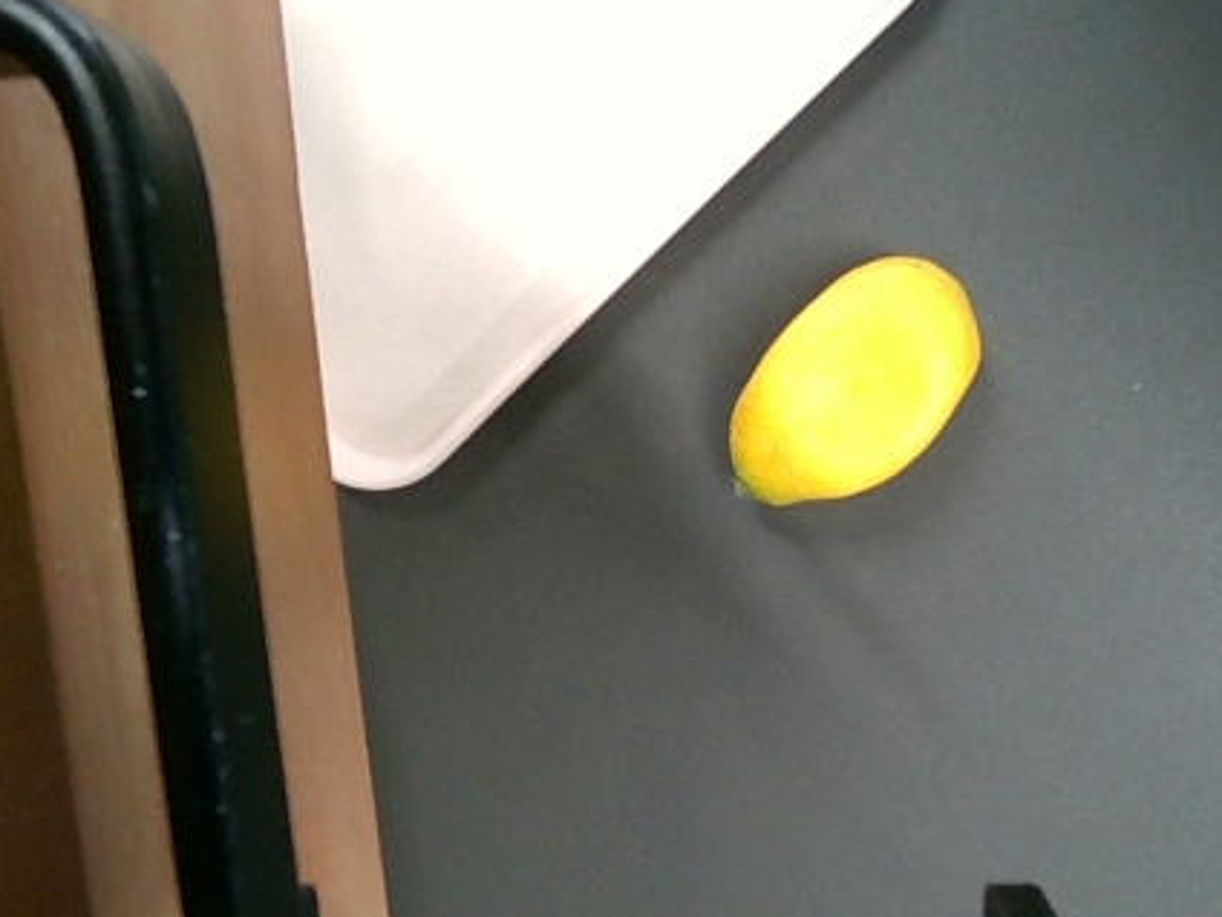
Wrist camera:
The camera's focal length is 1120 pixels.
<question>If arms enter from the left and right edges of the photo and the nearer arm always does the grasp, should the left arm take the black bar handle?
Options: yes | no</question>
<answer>yes</answer>
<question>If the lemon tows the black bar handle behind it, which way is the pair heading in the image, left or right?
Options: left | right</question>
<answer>right</answer>
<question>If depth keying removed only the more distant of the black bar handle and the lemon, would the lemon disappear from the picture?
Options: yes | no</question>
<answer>yes</answer>
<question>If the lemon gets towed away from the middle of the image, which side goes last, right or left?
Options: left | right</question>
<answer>left</answer>
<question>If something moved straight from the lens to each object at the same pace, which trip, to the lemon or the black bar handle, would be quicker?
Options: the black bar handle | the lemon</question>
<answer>the black bar handle</answer>
